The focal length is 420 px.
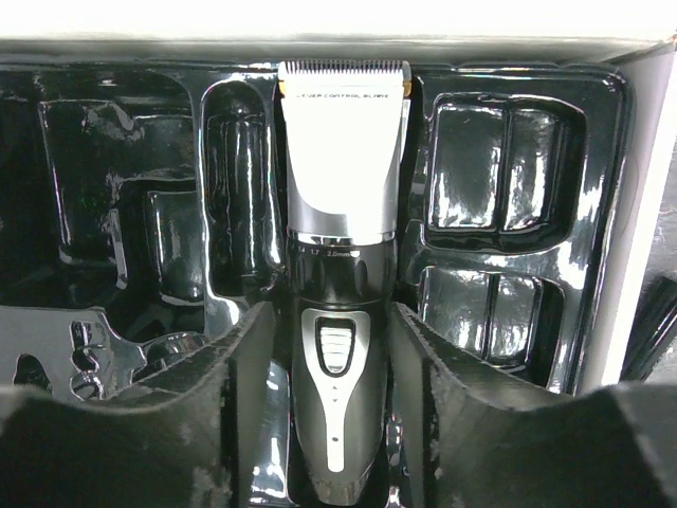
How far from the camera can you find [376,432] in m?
0.166

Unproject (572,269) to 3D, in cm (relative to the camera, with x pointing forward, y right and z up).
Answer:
(14.8, 8.5, -0.5)

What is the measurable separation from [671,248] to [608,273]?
75 millimetres

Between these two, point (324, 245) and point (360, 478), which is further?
point (360, 478)

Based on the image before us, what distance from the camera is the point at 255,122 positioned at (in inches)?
5.76

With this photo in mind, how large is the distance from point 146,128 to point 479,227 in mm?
151

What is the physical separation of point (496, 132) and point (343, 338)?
0.296ft

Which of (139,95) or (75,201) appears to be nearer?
(139,95)

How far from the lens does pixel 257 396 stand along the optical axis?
0.116m

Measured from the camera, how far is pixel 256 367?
0.114 m

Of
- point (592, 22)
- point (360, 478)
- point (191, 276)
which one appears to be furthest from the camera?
point (191, 276)

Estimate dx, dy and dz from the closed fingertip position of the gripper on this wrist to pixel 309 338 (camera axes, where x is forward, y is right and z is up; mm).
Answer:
(4, -8, -10)

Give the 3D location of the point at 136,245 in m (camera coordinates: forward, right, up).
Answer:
(0.191, -0.092, 0.005)

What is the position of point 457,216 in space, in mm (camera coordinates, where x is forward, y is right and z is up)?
(150, 44, 14)

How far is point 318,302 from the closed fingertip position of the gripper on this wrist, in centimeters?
0.6

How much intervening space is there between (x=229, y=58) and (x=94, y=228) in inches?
4.33

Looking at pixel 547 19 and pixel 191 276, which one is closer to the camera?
pixel 547 19

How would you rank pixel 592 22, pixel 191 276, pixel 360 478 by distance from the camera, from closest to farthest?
pixel 592 22
pixel 360 478
pixel 191 276

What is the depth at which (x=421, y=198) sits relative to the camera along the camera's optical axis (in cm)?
14.8

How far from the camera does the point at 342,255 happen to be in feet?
0.475

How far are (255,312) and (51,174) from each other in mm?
127

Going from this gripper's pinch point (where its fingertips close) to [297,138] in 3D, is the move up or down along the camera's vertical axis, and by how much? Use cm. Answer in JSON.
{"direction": "up", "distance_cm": 6.0}

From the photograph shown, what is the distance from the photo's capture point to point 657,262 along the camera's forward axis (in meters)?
0.193

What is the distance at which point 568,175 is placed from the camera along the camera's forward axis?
0.141 m

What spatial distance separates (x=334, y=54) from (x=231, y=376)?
0.378 ft

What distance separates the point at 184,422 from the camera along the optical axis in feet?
0.197

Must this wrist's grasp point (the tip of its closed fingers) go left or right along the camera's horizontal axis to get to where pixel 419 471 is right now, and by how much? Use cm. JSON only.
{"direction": "right", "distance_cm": 2.2}
